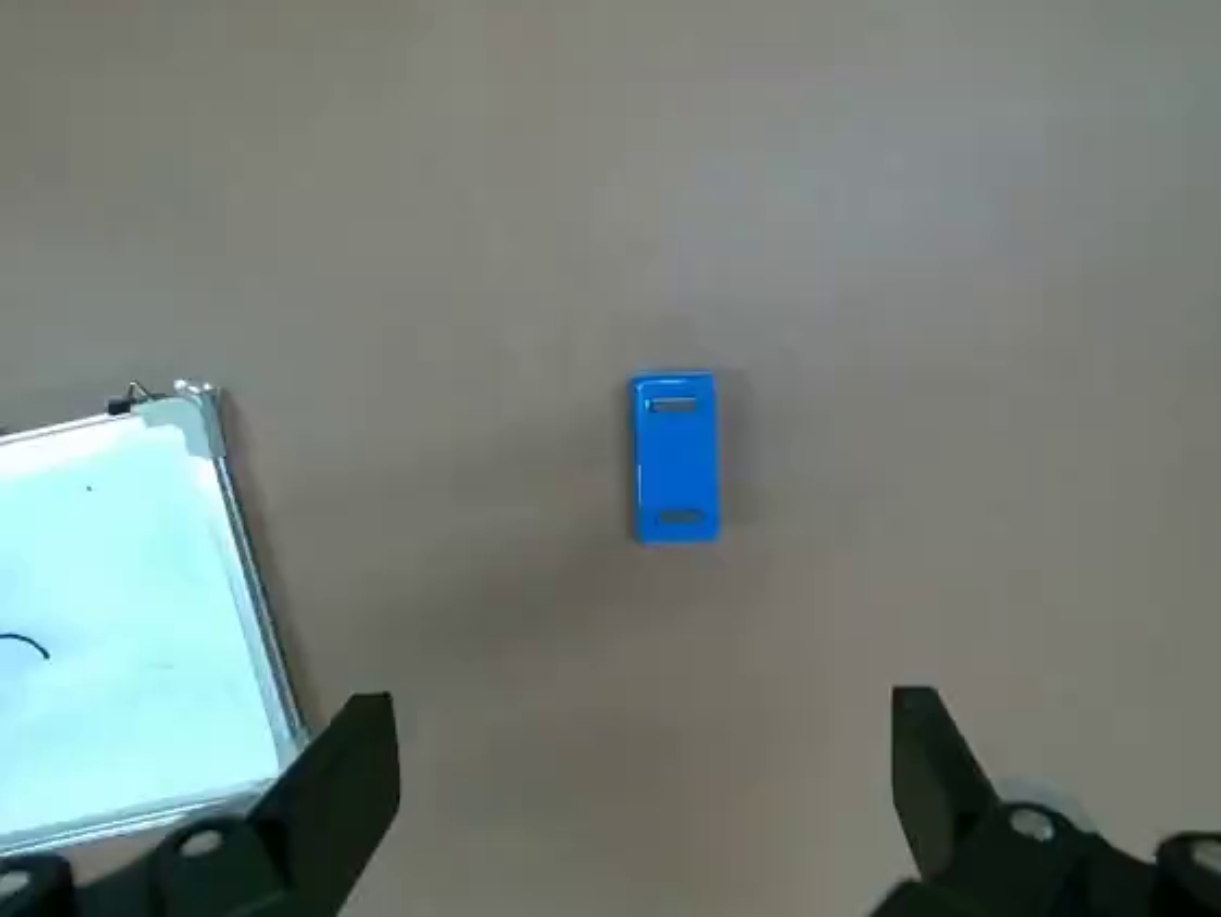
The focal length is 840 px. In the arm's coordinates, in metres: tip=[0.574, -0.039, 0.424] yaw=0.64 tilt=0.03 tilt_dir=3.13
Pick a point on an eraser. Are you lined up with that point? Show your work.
Eraser: pixel (676, 455)
Where the gripper would land: (702, 427)
Offset right in the picture ≈ -0.016 m
Offset up in the picture ≈ -0.018 m
Picture right, in the arm's axes = (cos(yaw), sin(yaw)) = (cos(0.64), sin(0.64)) = (0.802, 0.597)
Picture up, in the arm's axes = (-sin(yaw), cos(yaw)) = (-0.597, 0.802)
Move = offset right · picture right + offset up · picture up = -0.016 · (0.802, 0.597) + (-0.018) · (-0.597, 0.802) = (-0.002, -0.024) m
Goal = tip + move = (0.574, -0.039) + (-0.002, -0.024) = (0.572, -0.063) m
Length of the move = √((-0.002)² + (-0.024)²) = 0.024 m
Lined up (within 0.02 m)? 0.024 ≥ 0.02, so no
